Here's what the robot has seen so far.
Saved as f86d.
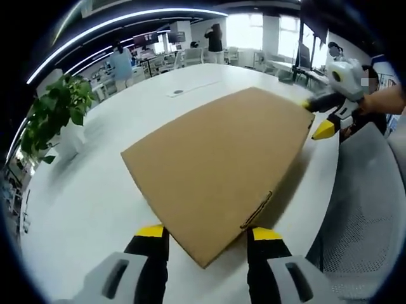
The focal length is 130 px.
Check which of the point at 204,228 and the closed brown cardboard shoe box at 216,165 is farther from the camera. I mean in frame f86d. The closed brown cardboard shoe box at 216,165
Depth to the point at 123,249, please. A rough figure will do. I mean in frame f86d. About 15 cm
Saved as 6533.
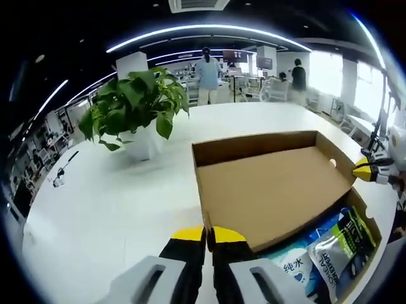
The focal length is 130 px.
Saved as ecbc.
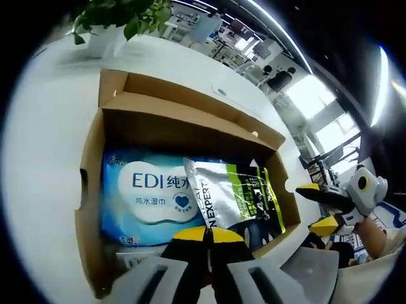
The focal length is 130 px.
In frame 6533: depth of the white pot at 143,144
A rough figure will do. About 38 cm
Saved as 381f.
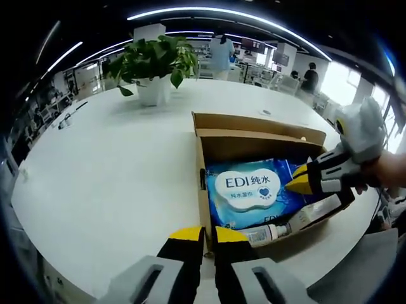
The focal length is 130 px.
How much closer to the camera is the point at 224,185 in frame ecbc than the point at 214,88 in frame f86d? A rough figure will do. 34 cm
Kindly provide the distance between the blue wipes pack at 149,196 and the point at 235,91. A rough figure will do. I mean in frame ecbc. About 61 cm
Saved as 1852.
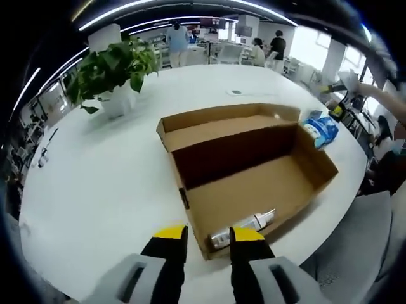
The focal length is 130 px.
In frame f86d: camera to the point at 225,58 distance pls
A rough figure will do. About 331 cm
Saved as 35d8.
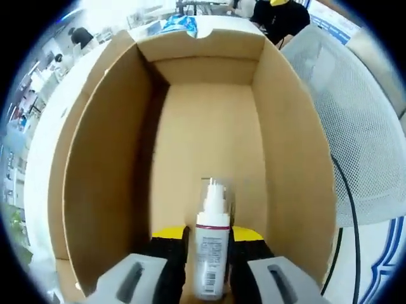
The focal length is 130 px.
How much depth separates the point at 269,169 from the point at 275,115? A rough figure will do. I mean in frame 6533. About 48 cm
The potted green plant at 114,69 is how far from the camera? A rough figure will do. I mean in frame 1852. About 24 cm
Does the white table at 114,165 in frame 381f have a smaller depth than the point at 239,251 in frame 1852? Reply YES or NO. NO
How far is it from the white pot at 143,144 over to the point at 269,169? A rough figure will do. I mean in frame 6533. About 36 cm
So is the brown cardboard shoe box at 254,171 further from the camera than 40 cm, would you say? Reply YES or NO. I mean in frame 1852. NO
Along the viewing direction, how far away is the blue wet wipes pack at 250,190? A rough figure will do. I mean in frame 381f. About 20 cm
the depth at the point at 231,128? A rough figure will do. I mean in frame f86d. About 15 cm
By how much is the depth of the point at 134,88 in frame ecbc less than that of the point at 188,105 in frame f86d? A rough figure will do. 20 cm
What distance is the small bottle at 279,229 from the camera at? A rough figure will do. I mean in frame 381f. About 17 cm
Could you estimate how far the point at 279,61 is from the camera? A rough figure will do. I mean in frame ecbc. About 369 cm
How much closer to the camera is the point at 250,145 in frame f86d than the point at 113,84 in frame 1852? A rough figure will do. 14 cm
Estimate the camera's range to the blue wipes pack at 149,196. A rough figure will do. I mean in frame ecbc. About 13 cm
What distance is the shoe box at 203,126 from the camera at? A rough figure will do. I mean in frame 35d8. About 15 cm
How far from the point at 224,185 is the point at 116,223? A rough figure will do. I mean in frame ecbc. About 12 cm
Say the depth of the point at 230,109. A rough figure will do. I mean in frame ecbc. About 32 cm
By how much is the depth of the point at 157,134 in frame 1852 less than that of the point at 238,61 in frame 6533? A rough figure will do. 198 cm
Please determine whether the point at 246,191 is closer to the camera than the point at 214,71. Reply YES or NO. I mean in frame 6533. YES
